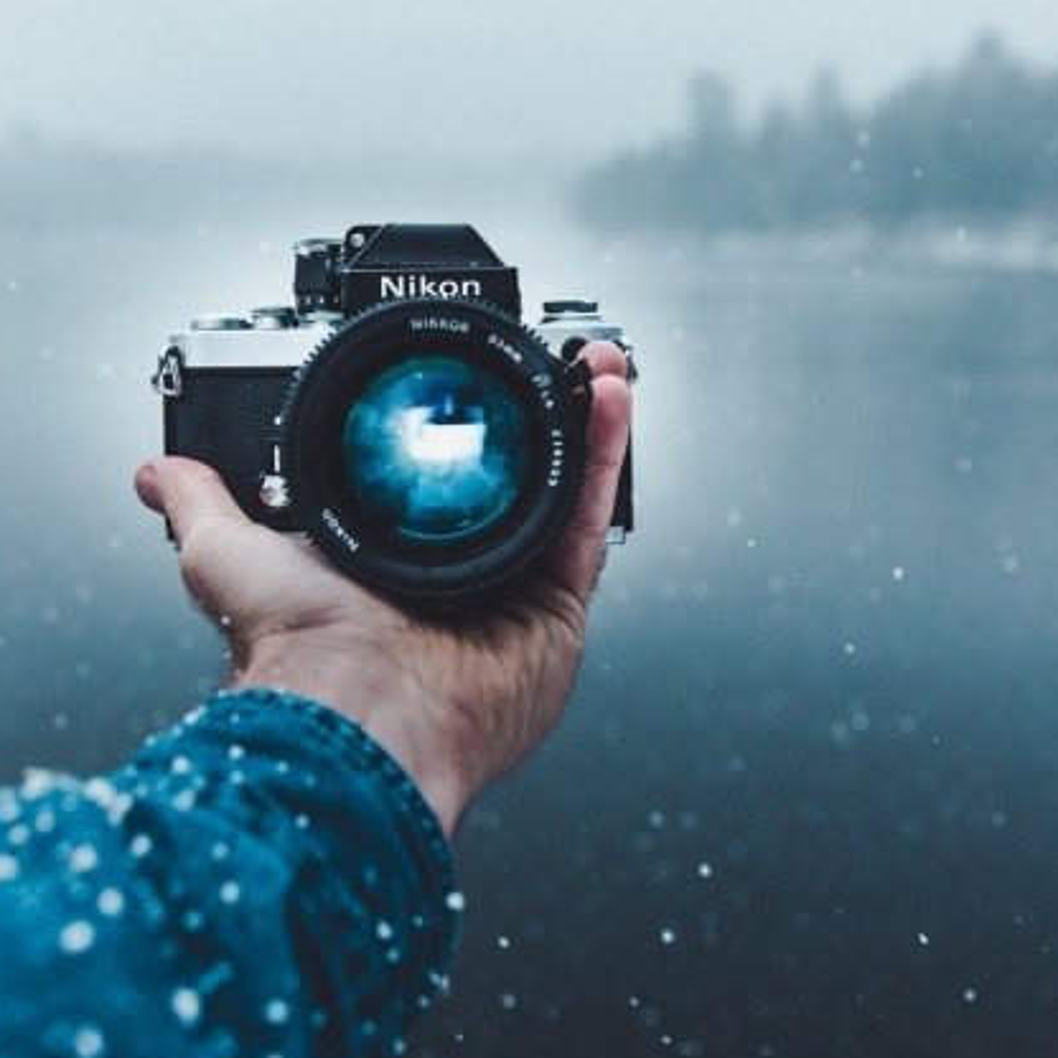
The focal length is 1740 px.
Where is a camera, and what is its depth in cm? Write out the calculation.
Pixel: (398, 408)
Opposite edges: (164, 352), (626, 464)
Apparent span = √((626 − 164)² + (464 − 352)²) = 475 px
True span ≈ 14.5 cm
Depth = focal length × true span / apparent span = 1740 × 14.5 / 475 = 53.1 cm
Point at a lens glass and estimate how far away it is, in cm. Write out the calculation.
Pixel: (436, 448)
Opposite edges: (344, 418), (525, 479)
Apparent span = √((525 − 344)² + (479 − 418)²) = 191 px
True span ≈ 5.8 cm
Depth = focal length × true span / apparent span = 1740 × 5.8 / 191 = 52.8 cm
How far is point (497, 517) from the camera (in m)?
0.524
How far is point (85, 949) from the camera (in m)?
0.295
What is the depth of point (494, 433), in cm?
53.5
